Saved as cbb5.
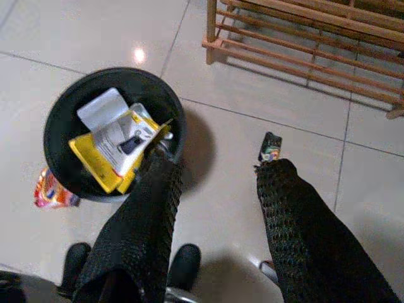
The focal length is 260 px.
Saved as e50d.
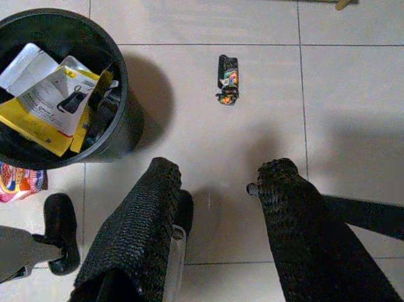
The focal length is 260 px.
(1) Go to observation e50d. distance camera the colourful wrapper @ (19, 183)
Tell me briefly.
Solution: 59.0 cm from the camera.
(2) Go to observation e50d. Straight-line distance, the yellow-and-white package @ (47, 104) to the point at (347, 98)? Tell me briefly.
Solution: approx 67.6 cm
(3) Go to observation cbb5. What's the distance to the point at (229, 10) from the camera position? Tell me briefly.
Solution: 79.6 cm or so.
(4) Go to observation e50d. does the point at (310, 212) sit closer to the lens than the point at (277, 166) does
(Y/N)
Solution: Y
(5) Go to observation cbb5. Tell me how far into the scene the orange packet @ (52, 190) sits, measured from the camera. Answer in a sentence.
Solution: It's 64.9 cm away.
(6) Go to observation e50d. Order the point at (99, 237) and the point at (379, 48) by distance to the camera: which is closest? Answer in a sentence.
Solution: The closer one is the point at (99, 237).
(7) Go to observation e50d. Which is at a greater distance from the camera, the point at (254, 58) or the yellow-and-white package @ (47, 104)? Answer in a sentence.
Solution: The more distant is the point at (254, 58).
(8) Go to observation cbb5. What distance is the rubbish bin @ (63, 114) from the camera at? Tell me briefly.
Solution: Somewhere near 48.9 cm.
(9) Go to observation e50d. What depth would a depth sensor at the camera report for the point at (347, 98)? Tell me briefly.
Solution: Estimated at 64.9 cm.
